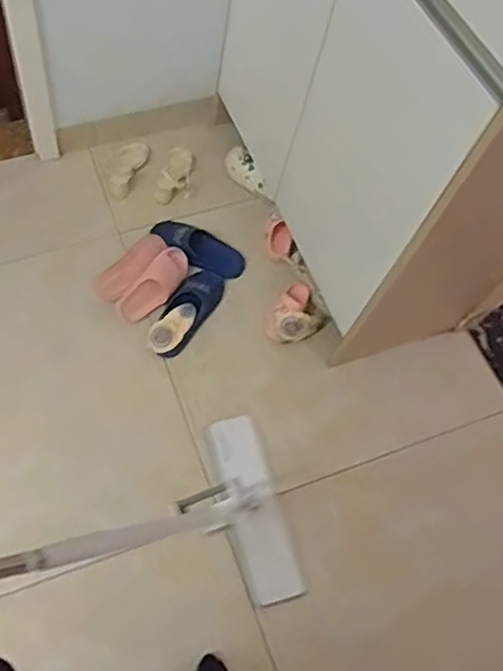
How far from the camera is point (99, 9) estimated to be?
61.58 inches

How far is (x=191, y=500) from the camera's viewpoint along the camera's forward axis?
4.018 feet

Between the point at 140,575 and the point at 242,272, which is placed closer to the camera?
the point at 140,575

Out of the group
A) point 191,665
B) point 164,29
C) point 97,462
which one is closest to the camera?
point 191,665

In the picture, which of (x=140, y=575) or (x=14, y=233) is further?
(x=14, y=233)

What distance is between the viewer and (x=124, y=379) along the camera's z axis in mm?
1553

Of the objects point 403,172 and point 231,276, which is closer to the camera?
point 403,172

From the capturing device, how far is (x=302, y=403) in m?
1.59

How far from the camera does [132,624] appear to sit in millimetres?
1375

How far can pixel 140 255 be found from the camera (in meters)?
1.59

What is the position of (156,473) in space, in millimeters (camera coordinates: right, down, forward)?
(-223, 312, 1475)

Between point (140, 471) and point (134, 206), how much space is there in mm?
712

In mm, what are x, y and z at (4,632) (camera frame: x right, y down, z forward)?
(-527, 623, 1357)

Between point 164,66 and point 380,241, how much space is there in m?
0.78

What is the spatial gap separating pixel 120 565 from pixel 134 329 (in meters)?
0.54

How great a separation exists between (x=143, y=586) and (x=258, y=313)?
0.69 metres

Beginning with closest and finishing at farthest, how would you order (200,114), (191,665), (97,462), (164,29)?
(191,665) < (97,462) < (164,29) < (200,114)

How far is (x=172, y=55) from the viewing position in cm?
169.4

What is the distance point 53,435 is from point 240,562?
1.684ft

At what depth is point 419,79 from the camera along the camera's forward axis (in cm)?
137.2

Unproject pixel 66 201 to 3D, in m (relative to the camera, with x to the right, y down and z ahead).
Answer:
(-0.523, -0.379, 1.704)

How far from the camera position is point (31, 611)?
1384 mm

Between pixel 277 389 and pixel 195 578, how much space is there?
0.46m
